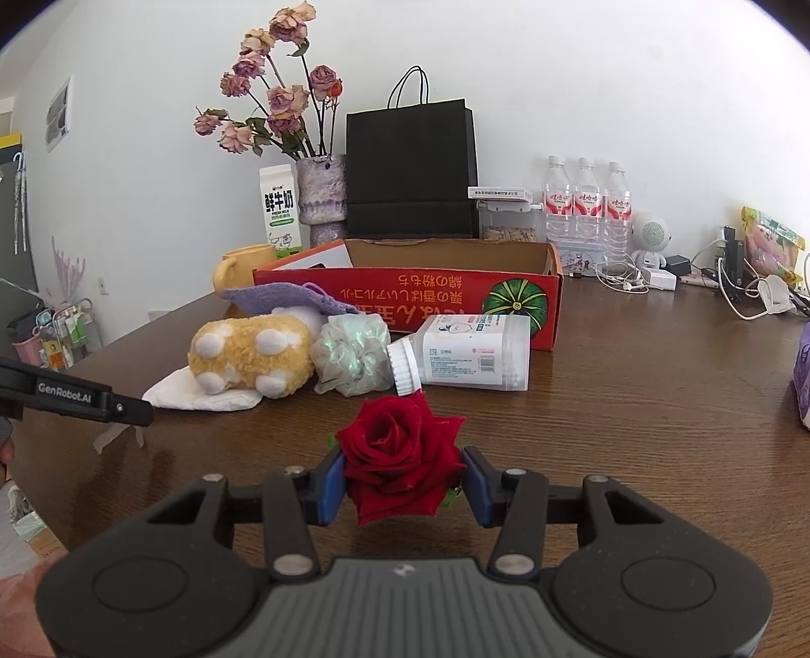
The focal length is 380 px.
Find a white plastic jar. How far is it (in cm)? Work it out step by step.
Position in the image: (454, 350)
Opposite edges: (388, 356), (529, 350)
Apparent span = √((529 − 388)² + (356 − 350)²) = 141 px
Physical span ≈ 9.4 cm
Distance = focal length × physical span / apparent span = 380 × 9.4 / 141 = 25.3 cm
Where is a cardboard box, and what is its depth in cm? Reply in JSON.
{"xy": [409, 282], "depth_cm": 33.8}
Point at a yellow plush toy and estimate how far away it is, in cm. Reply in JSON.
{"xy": [262, 353], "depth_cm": 24.6}
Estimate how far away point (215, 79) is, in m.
0.75
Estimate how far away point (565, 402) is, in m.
0.25
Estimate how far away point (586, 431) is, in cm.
21.8
